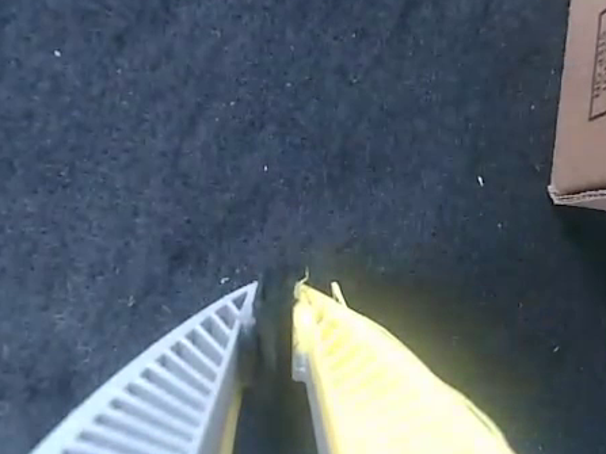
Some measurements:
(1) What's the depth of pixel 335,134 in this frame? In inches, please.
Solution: 5.5 in.
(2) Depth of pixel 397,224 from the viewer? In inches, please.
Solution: 5.5 in.
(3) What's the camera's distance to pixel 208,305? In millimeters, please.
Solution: 135 mm.
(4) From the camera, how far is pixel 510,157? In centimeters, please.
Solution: 14.1 cm.
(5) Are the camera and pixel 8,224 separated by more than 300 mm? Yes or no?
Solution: No.
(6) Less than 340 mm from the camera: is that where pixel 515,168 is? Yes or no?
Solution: Yes.
